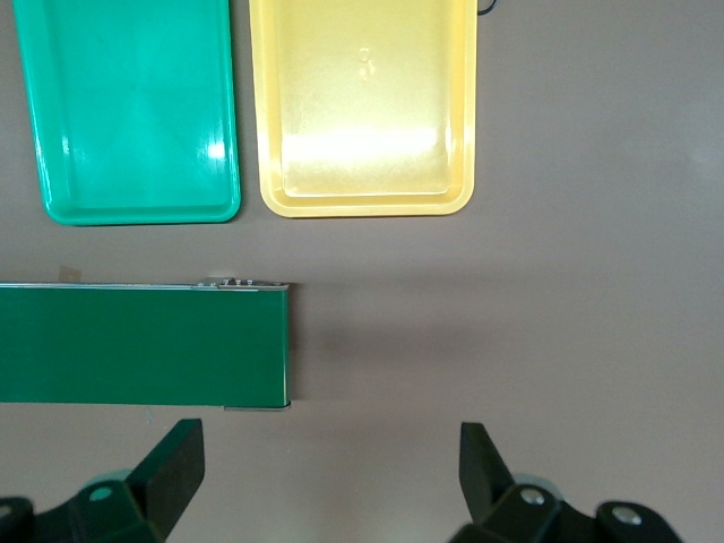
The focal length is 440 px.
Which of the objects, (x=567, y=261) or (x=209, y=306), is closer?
(x=209, y=306)

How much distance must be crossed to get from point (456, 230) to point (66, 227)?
0.52 metres

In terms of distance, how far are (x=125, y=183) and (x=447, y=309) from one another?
1.494 ft

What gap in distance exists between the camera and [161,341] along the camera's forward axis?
531 millimetres

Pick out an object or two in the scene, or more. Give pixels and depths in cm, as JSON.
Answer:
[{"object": "green tray", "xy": [130, 108], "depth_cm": 55.2}, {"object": "long dark-green conveyor belt", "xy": [137, 346], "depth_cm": 53.2}, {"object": "yellow tray", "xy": [362, 103], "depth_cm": 54.7}]

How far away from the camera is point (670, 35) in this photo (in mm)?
530

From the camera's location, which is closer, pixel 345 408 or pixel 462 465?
pixel 462 465

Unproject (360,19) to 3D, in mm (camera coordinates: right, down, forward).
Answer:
(-6, -309, 530)

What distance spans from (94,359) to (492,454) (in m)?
0.56

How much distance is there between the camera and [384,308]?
1.935ft

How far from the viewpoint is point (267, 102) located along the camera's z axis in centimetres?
53.0

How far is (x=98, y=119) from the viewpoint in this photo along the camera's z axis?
0.55 metres

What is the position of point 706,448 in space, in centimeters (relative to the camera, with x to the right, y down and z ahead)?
(48.9, 25.1, 62.1)

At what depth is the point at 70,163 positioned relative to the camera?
1.848 feet

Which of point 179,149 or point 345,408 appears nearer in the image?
point 179,149

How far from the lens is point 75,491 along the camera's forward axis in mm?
643

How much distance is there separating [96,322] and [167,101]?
0.29m

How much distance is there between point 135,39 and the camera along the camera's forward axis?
0.54 metres
